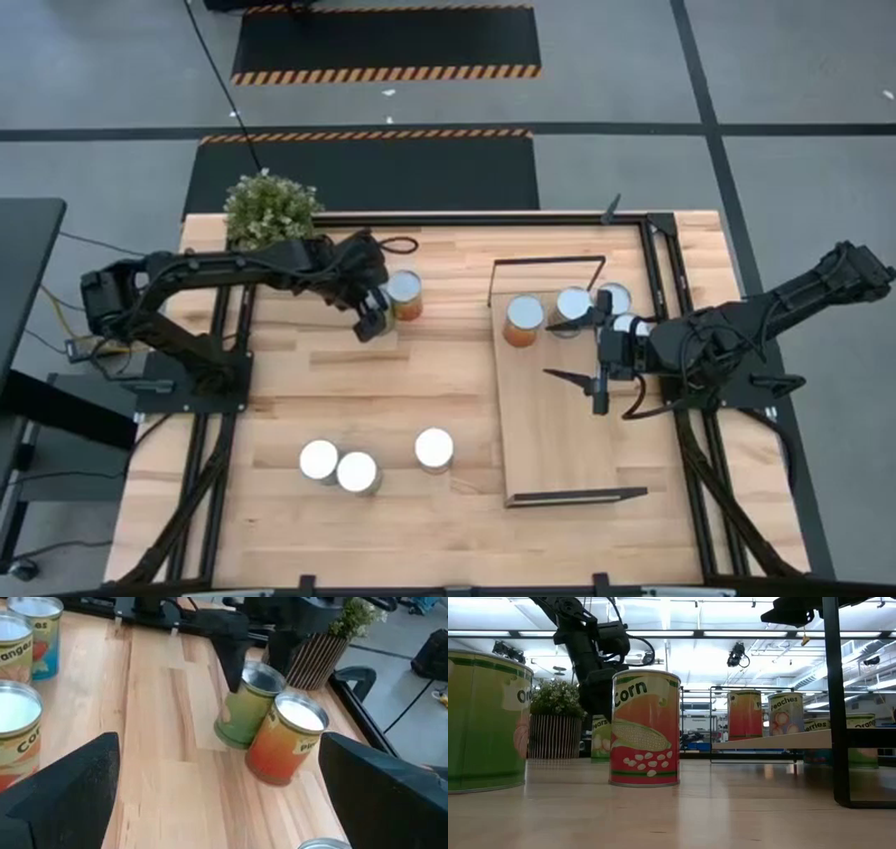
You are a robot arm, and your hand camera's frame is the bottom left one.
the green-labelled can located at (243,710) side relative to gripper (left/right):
Right.
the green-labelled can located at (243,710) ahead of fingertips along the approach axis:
31.6 cm.
